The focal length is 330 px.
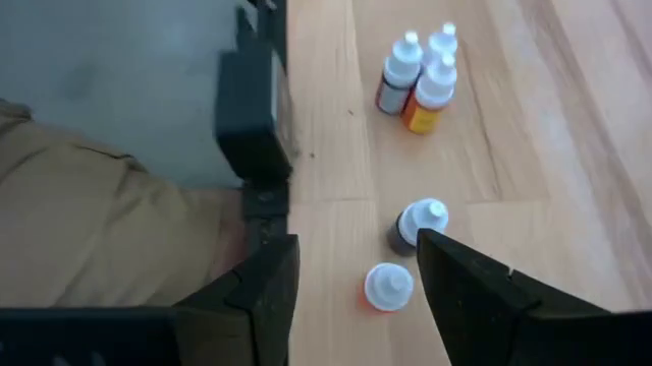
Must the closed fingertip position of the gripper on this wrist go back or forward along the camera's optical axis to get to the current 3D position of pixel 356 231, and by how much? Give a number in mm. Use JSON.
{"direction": "forward", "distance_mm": 56}

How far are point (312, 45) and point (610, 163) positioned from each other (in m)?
0.187

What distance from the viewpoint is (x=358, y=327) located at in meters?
0.147

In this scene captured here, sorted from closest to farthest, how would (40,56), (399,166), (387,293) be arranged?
(387,293)
(399,166)
(40,56)

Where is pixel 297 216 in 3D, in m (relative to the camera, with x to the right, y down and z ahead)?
(-0.015, 0.016, 0.168)

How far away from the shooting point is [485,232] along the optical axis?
0.544ft

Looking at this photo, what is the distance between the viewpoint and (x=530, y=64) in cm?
20.9

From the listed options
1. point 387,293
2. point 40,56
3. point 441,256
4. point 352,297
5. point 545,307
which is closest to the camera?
point 545,307

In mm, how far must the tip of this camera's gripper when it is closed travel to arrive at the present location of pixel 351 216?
59

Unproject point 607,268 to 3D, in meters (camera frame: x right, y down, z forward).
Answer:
(0.136, 0.041, 0.159)

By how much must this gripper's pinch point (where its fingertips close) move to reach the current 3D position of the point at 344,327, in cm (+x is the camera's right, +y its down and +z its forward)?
(-0.3, 4.6, 3.8)

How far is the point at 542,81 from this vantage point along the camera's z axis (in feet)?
0.670

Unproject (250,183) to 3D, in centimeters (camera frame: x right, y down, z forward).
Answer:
(-4.0, -0.1, 17.0)

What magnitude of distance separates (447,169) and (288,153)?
0.285 ft

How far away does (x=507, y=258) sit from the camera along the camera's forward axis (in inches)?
6.32

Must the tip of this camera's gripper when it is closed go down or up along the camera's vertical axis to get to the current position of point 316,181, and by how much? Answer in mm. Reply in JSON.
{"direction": "up", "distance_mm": 20}

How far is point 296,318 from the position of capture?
0.149 m

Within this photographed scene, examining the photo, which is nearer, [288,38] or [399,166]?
[399,166]

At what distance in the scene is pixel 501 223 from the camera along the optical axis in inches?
6.61

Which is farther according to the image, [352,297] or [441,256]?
[352,297]

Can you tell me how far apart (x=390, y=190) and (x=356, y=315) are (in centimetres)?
6.4

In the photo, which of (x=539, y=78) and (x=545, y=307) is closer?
(x=545, y=307)

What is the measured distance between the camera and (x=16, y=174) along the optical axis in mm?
306

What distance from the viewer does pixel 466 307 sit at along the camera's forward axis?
0.076 metres

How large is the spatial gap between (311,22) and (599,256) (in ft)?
0.697

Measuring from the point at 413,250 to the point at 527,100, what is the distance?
4.75 inches

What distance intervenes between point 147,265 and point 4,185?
0.479ft
